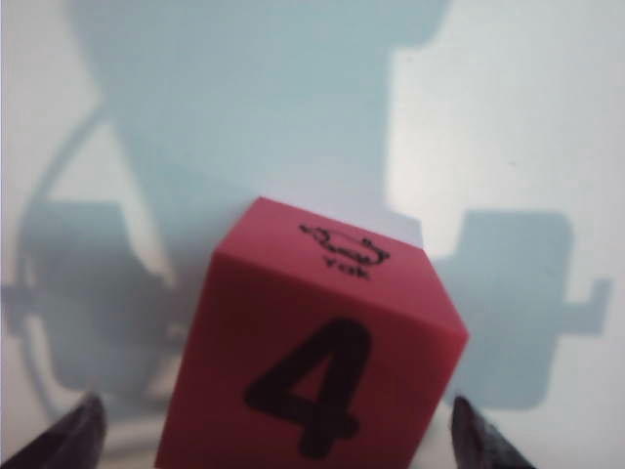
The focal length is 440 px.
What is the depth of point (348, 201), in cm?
12.8
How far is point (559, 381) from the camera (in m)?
0.142
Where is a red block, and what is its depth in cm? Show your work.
Pixel: (328, 336)
Endpoints: (193, 327), (438, 398)
Size in the image = √((438 − 193)² + (398 − 327)²) = 255 px
True size ≈ 5.0 cm
Distance = focal length × true size ÷ size in the image = 440 × 5.0 ÷ 255 = 8.6 cm
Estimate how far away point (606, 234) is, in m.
0.127
